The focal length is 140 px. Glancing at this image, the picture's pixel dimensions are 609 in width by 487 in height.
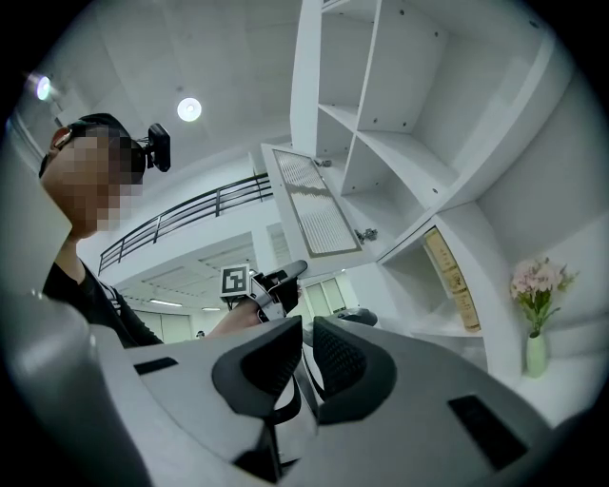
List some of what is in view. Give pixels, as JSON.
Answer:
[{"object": "door", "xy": [319, 205]}]

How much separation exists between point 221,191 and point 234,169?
113.6 cm

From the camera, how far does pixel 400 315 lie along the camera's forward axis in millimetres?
416

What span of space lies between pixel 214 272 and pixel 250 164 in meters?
2.930

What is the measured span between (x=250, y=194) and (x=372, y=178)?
247.3 cm

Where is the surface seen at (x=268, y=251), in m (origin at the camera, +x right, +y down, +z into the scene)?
(-0.493, 0.089, 1.834)

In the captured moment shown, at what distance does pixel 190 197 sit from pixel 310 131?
340.4cm

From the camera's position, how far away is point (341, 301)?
5.606 m

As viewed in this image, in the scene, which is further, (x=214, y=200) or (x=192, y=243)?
(x=214, y=200)

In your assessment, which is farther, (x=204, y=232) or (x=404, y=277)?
(x=204, y=232)

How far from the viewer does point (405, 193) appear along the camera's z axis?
0.519m

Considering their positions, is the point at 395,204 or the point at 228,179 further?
the point at 228,179

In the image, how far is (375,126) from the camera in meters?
0.342

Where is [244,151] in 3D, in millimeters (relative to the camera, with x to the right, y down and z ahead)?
(-1682, -2509, 3286)

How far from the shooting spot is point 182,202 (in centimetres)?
292.9

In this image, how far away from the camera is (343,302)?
5.589 m

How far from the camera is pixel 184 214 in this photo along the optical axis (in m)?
2.431

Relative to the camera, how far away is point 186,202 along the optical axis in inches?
99.06
